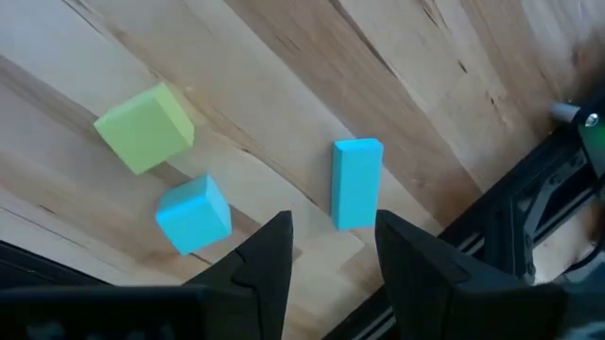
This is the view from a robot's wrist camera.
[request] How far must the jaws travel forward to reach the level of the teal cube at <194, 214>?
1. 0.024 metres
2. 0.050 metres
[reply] 2
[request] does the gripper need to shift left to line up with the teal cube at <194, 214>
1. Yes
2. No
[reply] 1
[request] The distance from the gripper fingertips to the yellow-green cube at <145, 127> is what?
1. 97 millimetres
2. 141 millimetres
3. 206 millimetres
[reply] 1
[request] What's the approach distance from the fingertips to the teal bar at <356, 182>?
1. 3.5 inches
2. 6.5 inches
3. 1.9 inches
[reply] 1
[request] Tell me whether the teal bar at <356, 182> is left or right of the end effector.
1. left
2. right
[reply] 2
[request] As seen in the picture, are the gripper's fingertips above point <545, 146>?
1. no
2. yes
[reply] 1
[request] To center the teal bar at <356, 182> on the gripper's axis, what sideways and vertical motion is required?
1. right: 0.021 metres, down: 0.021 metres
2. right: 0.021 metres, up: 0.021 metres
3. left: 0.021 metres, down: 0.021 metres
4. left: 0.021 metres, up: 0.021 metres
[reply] 1
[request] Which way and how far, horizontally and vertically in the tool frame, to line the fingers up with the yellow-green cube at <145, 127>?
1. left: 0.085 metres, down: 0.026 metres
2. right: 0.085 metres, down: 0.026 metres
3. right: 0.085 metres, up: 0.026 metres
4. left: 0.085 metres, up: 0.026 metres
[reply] 4
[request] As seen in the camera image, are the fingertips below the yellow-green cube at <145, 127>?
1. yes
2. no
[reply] 1
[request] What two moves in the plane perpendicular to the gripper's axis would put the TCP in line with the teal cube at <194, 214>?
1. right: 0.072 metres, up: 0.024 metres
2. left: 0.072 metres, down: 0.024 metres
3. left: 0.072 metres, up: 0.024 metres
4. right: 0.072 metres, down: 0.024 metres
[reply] 2
